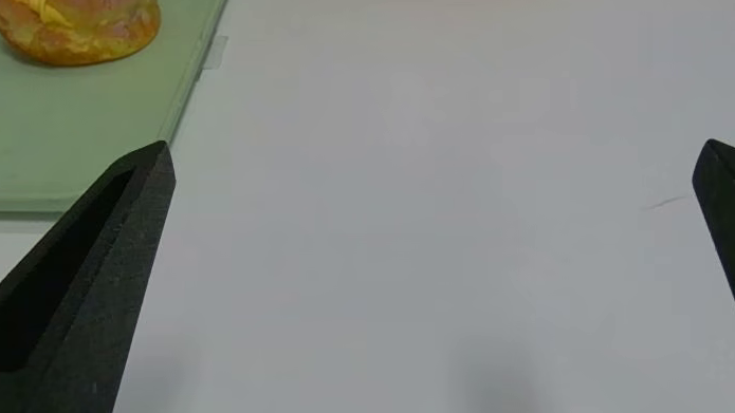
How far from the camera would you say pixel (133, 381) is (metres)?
Roughly 0.211 metres
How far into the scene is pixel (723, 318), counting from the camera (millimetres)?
Roughly 227 millimetres
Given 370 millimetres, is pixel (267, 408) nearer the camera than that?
Yes
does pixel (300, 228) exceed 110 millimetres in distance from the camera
Yes
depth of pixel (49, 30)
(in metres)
Roughly 0.320 metres
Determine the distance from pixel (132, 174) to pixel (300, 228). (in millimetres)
Roughly 152 millimetres
